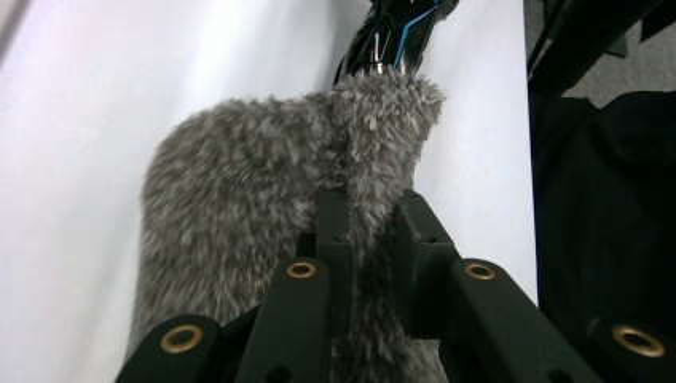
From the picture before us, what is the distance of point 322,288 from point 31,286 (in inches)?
6.30

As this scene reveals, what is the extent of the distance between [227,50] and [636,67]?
1.51m

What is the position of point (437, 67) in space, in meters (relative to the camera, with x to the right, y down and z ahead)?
(0.063, -0.078, 0.217)

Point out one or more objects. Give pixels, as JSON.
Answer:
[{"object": "grey fluffy cloth", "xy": [263, 208]}]

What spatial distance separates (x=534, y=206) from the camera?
0.27 metres

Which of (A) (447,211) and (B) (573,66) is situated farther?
(B) (573,66)

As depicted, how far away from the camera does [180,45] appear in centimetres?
19.8

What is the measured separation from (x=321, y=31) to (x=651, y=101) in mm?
337

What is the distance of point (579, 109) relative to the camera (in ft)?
1.23

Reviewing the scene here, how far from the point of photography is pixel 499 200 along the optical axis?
0.641 ft

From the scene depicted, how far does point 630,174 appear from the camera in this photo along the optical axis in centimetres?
26.4

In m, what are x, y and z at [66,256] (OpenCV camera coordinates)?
(-0.124, 0.029, 0.157)

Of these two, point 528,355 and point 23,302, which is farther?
point 23,302

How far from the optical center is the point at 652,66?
1.20 m

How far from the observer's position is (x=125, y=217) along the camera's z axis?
16.6cm

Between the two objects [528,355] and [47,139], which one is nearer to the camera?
[528,355]

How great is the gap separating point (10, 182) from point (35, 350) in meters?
0.08

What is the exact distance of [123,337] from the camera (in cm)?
15.0
